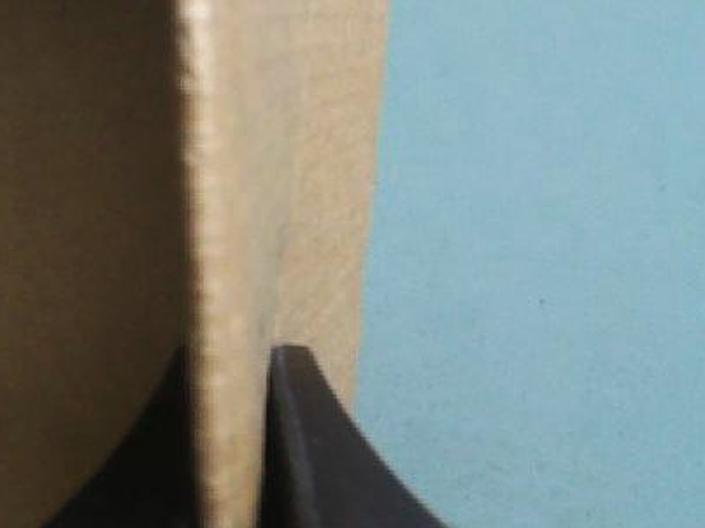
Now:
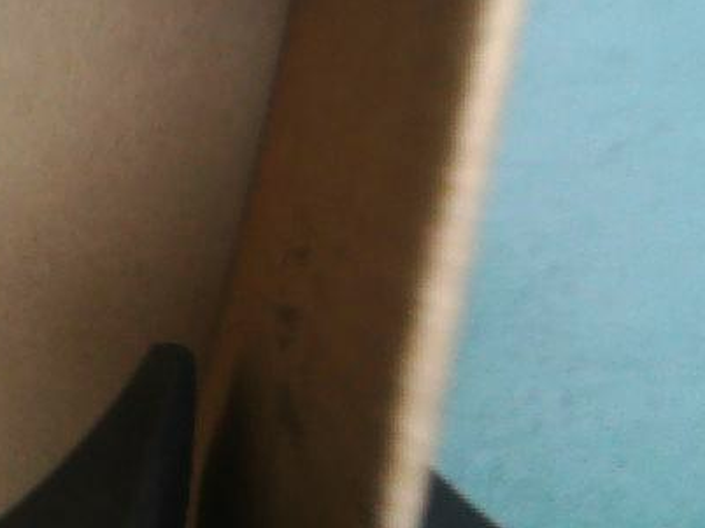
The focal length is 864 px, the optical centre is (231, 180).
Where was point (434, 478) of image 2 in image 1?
on the gripper
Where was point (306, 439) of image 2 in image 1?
on the gripper
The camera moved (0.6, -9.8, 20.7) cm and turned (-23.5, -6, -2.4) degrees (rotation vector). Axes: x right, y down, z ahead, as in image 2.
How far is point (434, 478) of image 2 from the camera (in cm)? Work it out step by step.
In image 1: it moves with the camera, so can't triangulate
Estimated depth ~ 8.7 cm
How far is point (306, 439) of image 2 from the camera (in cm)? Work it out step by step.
In image 1: it moves with the camera, so can't triangulate
Estimated depth ~ 7.8 cm
